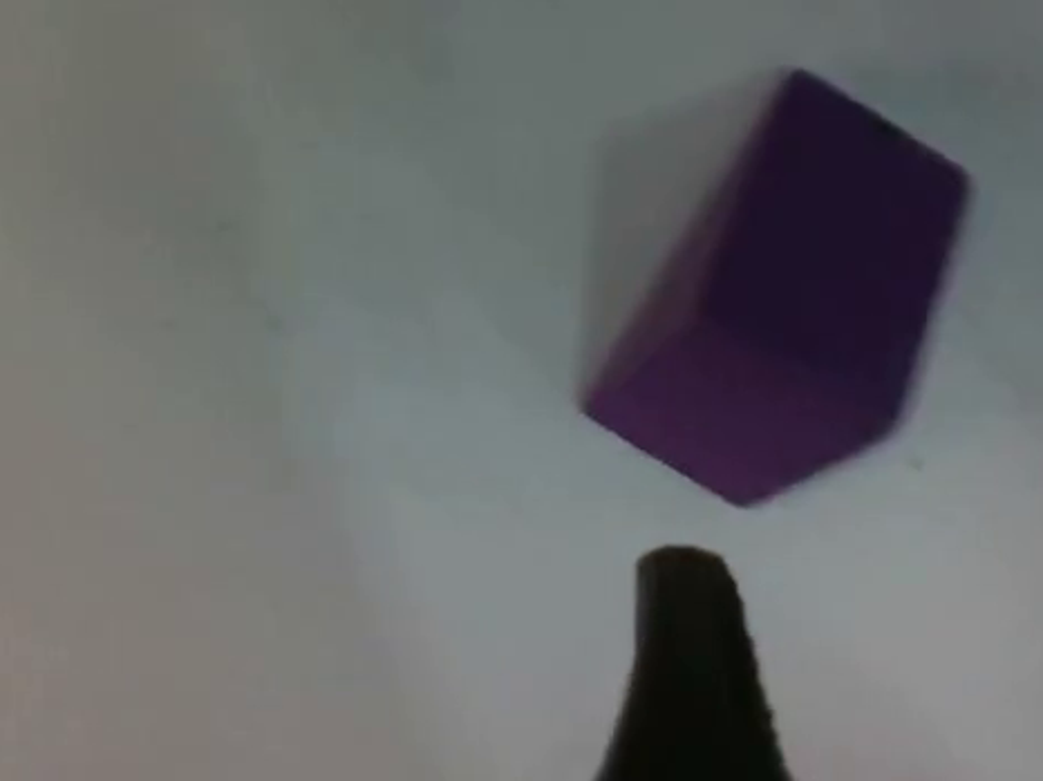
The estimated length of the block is 5.7 centimeters.
